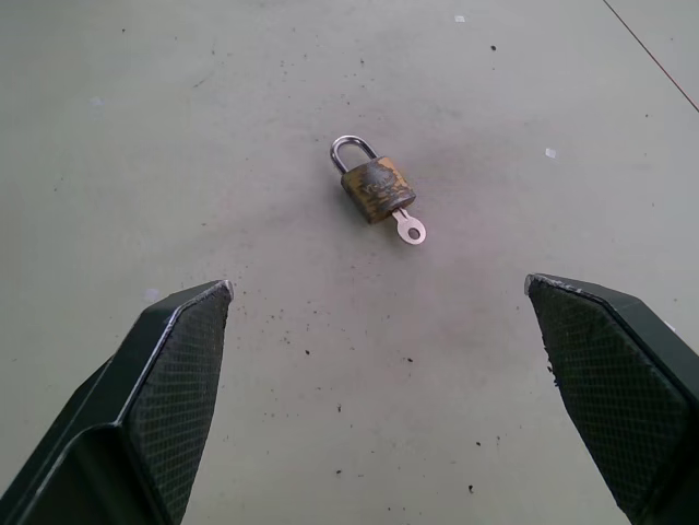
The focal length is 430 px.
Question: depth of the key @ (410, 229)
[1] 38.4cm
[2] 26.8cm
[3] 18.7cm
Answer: [3] 18.7cm

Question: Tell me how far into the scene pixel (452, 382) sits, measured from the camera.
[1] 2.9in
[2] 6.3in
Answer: [2] 6.3in

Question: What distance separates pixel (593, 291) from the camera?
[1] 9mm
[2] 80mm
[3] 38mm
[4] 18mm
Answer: [2] 80mm

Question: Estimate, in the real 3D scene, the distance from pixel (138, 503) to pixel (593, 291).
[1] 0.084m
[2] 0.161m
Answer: [1] 0.084m

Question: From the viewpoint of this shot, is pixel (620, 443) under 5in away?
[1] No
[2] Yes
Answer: [2] Yes

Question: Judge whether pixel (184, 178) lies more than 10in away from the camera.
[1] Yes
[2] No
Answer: [2] No

